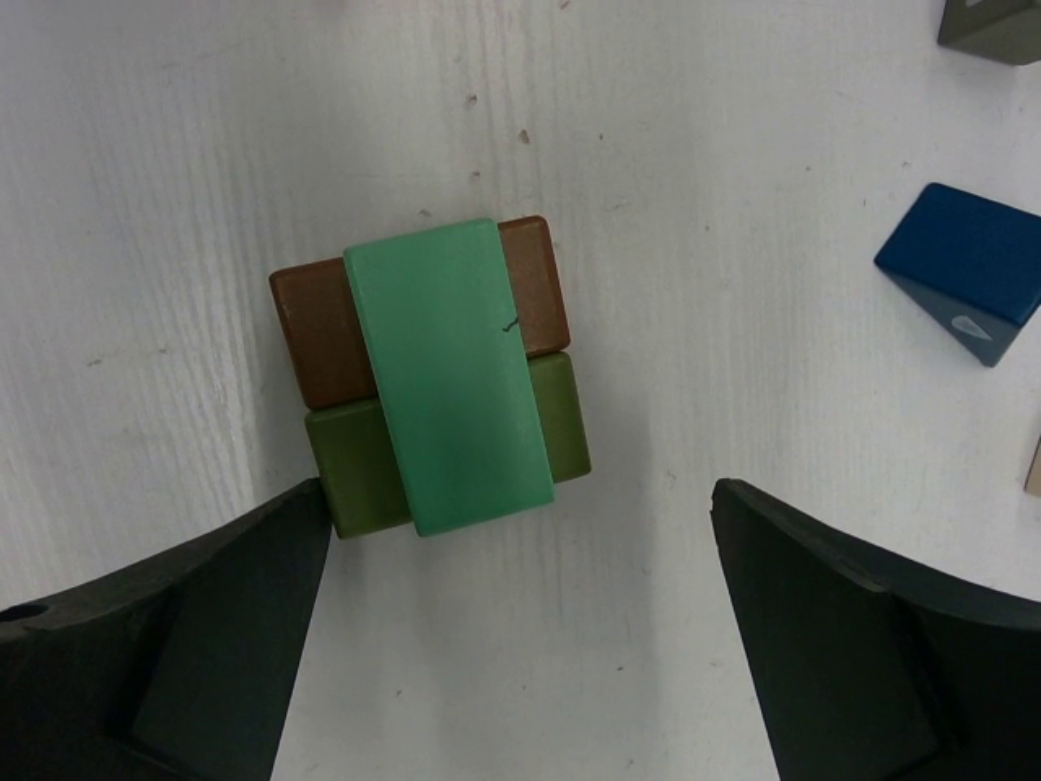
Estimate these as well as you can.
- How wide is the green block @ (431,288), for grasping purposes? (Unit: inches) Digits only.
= 1.2
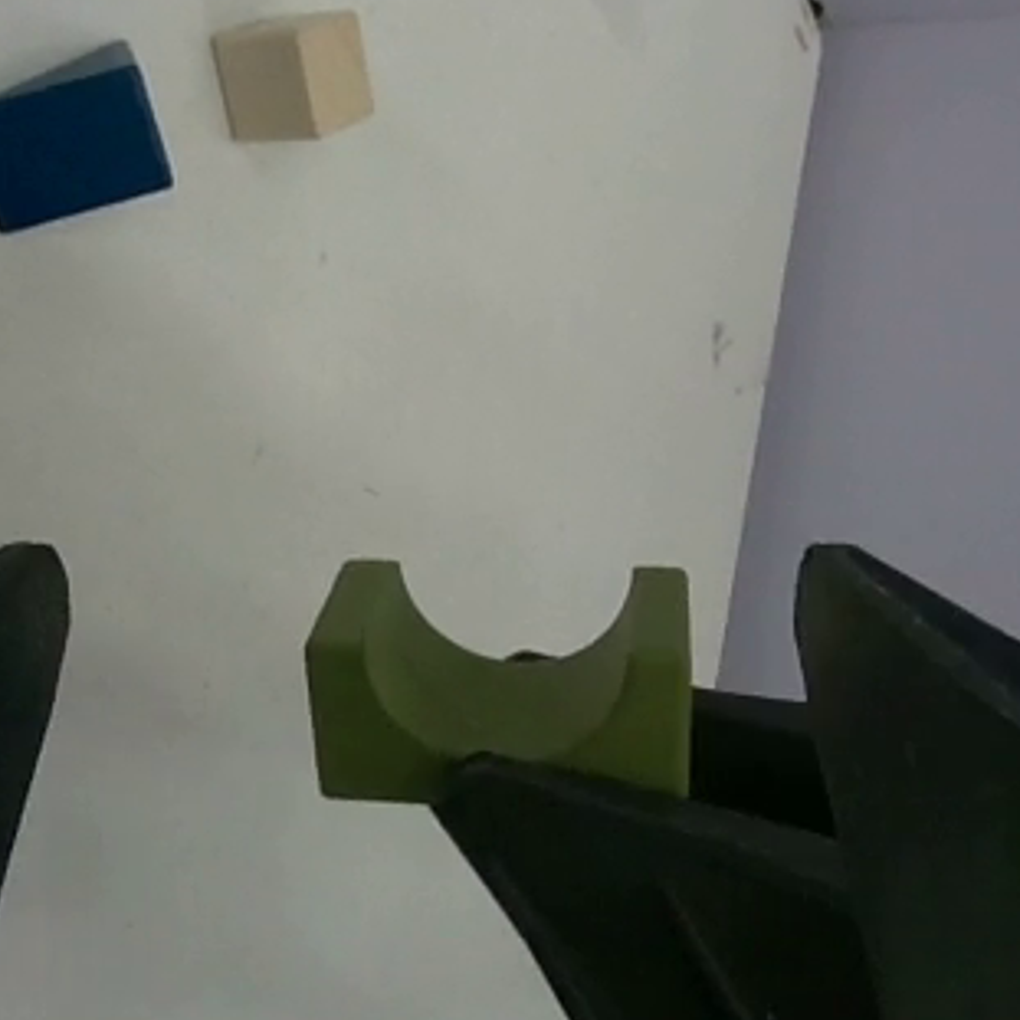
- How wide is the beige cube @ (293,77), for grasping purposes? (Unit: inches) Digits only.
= 1.6
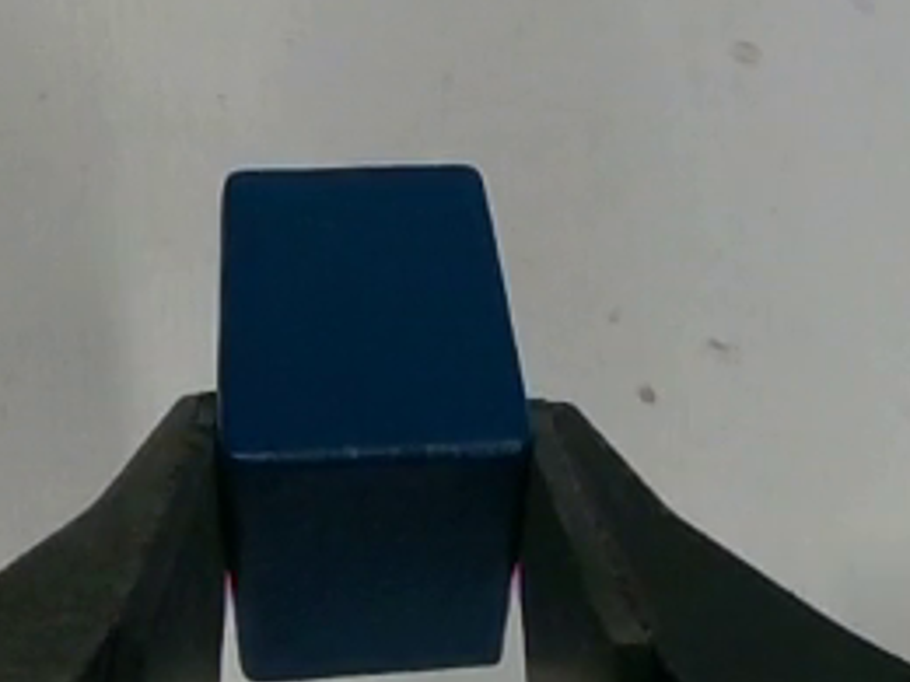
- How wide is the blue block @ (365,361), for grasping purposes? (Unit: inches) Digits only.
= 1.1
